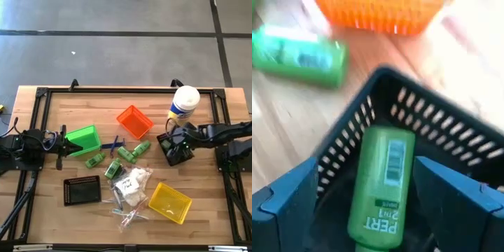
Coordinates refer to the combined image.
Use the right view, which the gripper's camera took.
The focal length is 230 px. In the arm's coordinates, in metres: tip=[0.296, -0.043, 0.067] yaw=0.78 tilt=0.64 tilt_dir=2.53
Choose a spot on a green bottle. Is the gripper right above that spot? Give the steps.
Green bottle: pixel (380, 189)
Where the gripper would land: (372, 169)
Error right in the image ≈ 0.004 m
Error up in the image ≈ -0.013 m
Image right, in the arm's axes = (cos(yaw), sin(yaw)) = (cos(0.78), sin(0.78)) = (0.711, 0.703)
Image up, in the arm's axes = (-sin(yaw), cos(yaw)) = (-0.703, 0.711)
Move = error right * image right + error up * image up = 0.004 * (0.711, 0.703) + (-0.013) * (-0.703, 0.711) = (0.012, -0.006) m
Goal = tip + move = (0.296, -0.043) + (0.012, -0.006) = (0.308, -0.049) m
Distance to move = sqrt(0.012^2 + (-0.006)^2) = 0.013 m
Lined up (within 0.02 m)? 0.013 < 0.02, so yes
